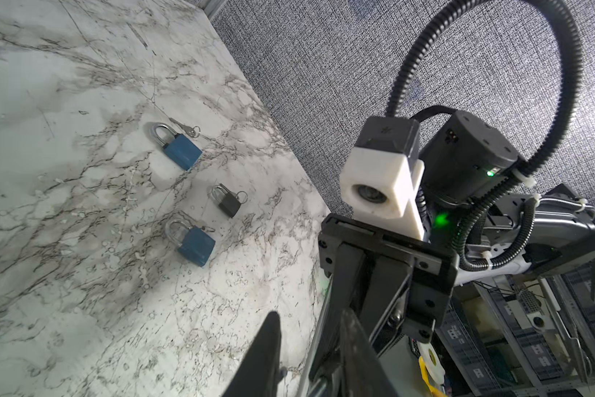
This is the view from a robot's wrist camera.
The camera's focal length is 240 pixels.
OK, so which way does the blue padlock located at 181,152 need to be slid to line up with the gripper, left or right in this view?
=> right
In the frame, is the small dark padlock located at 229,203 left or right of the gripper jaws?
=> left
